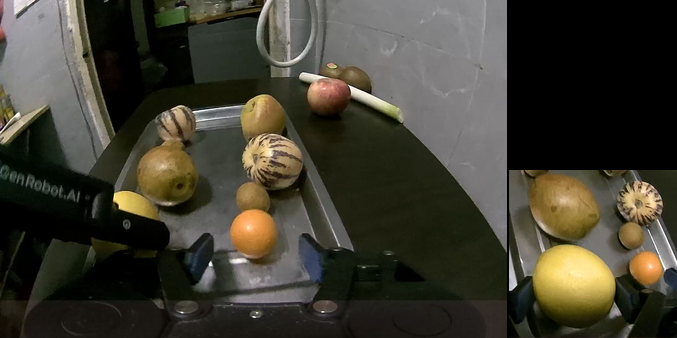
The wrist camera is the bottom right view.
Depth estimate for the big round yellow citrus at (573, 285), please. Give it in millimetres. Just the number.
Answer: 117
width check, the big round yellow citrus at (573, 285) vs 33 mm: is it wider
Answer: Yes
